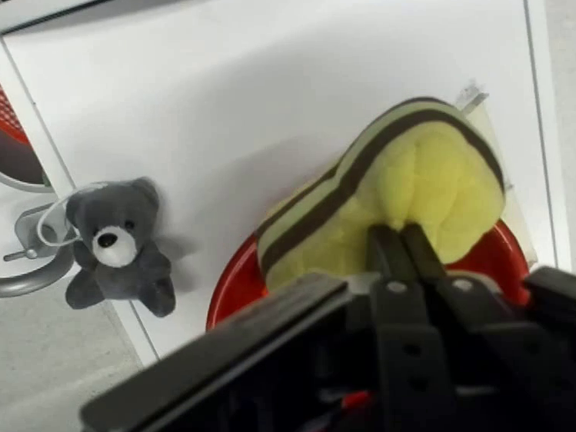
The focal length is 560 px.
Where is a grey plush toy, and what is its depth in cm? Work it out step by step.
Location: (113, 211)
Edge pixels: (120, 182), (120, 298)
Apparent size = 298 − 182 = 116 px
Physical size ≈ 5.6 cm
Depth = focal length × physical size ÷ apparent size = 560 × 5.6 ÷ 116 = 27.0 cm
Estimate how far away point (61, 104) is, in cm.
26.4
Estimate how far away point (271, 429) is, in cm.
10.9
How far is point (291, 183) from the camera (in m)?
0.296
